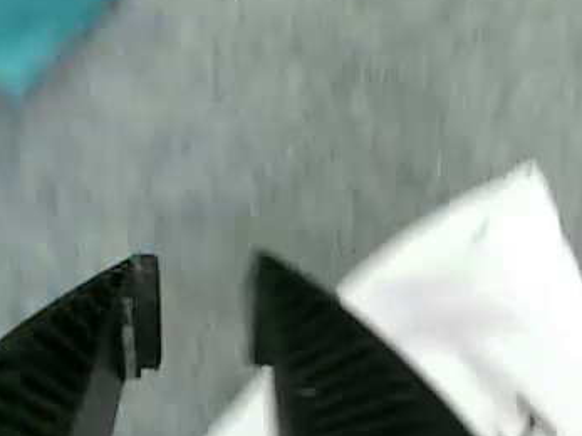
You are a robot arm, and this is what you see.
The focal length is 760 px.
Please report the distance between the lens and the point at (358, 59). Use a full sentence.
In this image, the depth of the point at (358, 59) is roughly 21.2 cm.
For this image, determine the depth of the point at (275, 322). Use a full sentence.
Relative to the camera, the point at (275, 322) sits at a depth of 11.6 cm.
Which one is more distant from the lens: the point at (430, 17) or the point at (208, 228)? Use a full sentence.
Of the pair the point at (430, 17) and the point at (208, 228), the one farther out is the point at (430, 17).
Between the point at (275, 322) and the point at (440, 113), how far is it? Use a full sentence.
The distance separating the point at (440, 113) and the point at (275, 322) is roughly 12.3 cm.
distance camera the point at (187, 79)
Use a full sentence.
The point at (187, 79) appears at a camera distance of 19.1 cm.
